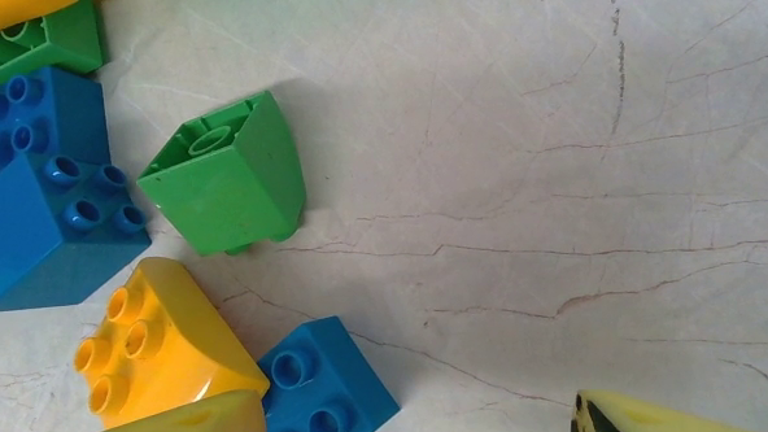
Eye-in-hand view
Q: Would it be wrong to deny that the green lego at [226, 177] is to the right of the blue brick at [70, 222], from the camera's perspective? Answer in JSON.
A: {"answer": "yes"}
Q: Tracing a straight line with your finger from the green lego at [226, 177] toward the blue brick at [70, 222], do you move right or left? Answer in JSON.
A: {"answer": "left"}
